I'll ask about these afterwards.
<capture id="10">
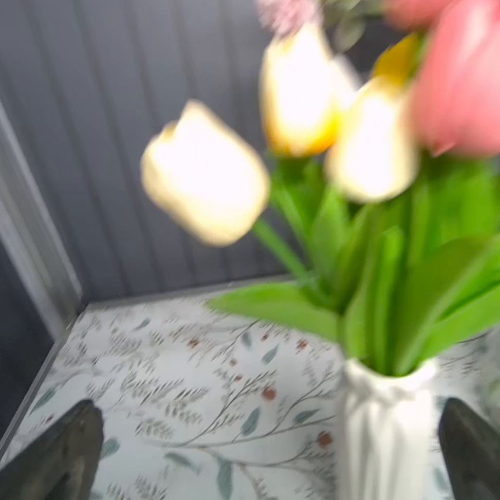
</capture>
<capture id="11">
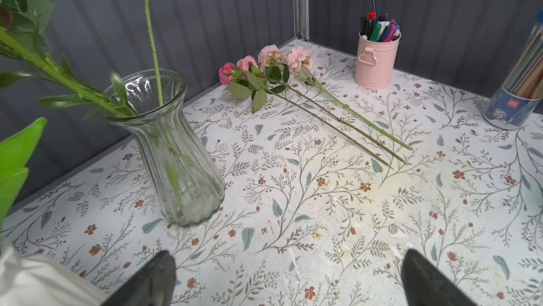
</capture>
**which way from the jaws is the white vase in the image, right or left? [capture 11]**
Left.

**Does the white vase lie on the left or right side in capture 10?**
Right.

